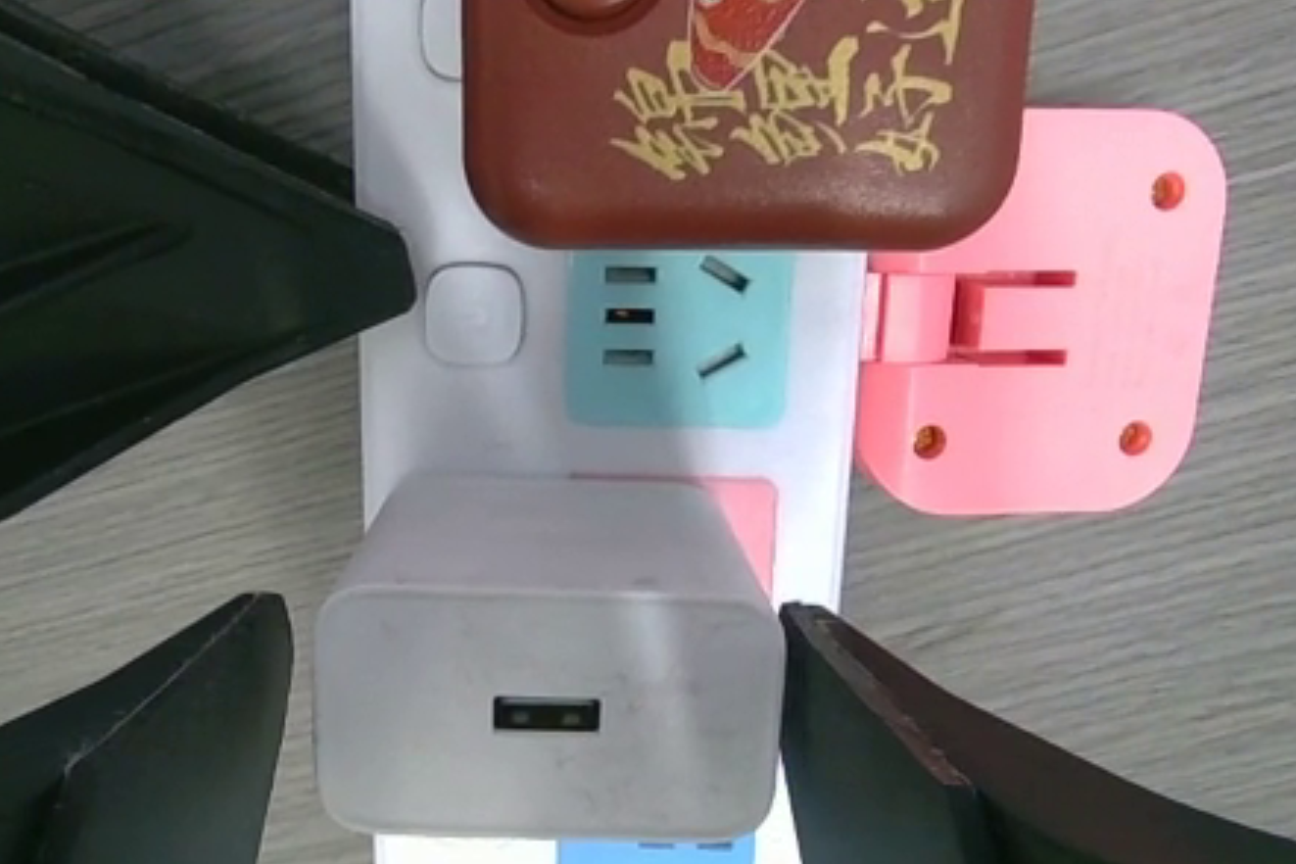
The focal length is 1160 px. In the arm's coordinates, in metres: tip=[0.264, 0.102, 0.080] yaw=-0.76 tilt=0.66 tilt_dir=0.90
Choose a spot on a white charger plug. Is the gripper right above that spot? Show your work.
White charger plug: pixel (553, 650)
Going straight down, the gripper lands at: (526, 634)
Offset right in the picture: about 0.005 m
Offset up in the picture: about 0.005 m
Picture right, in the arm's axes = (cos(yaw), sin(yaw)) = (cos(-0.76), sin(-0.76)) = (0.725, -0.689)
Picture up, in the arm's axes = (-sin(yaw), cos(yaw)) = (0.689, 0.725)
Move = offset right * picture right + offset up * picture up = 0.005 * (0.725, -0.689) + 0.005 * (0.689, 0.725) = (0.007, 0.000) m
Goal = tip + move = (0.264, 0.102) + (0.007, 0.000) = (0.271, 0.102) m
Length of the move = sqrt(0.007^2 + 0.000^2) = 0.007 m
Lined up (within 0.02 m)? 0.007 < 0.02, so yes
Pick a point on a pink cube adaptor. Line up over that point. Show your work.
Pink cube adaptor: pixel (1030, 348)
Going straight down, the gripper lands at: (526, 634)
Offset right in the picture: about 0.075 m
Offset up in the picture: about 0.034 m
Picture right, in the arm's axes = (cos(yaw), sin(yaw)) = (cos(-0.76), sin(-0.76)) = (0.725, -0.689)
Picture up, in the arm's axes = (-sin(yaw), cos(yaw)) = (0.689, 0.725)
Move = offset right * picture right + offset up * picture up = 0.075 * (0.725, -0.689) + 0.034 * (0.689, 0.725) = (0.078, -0.027) m
Goal = tip + move = (0.264, 0.102) + (0.078, -0.027) = (0.342, 0.075) m
Length of the move = sqrt(0.078^2 + (-0.027)^2) = 0.083 m
Lined up already (within 0.02 m)? 0.083 >= 0.02, so no
